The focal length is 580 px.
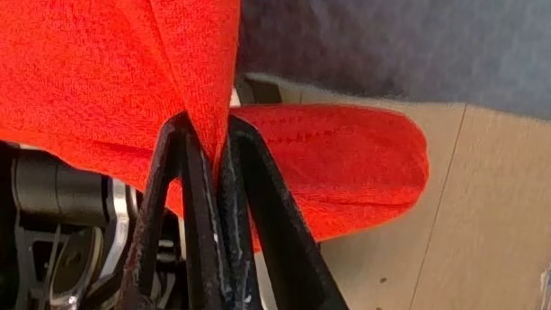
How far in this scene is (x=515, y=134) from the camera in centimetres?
74.1

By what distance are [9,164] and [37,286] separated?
0.154 meters

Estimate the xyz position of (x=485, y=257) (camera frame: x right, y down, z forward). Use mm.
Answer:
(260, 130, 809)

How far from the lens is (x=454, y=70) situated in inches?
7.03

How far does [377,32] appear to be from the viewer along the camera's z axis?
17.1 cm

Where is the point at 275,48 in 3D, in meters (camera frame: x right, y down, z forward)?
(-0.001, -0.033, 0.184)

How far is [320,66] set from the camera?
0.613 feet

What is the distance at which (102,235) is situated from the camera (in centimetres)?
64.4

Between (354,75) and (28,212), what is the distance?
23.64 inches

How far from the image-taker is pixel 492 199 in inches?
30.59

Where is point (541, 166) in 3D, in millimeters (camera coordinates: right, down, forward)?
(305, 12, 753)

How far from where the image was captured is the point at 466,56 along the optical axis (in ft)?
0.567

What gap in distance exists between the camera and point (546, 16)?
15.8 centimetres

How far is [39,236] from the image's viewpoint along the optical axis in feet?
2.210
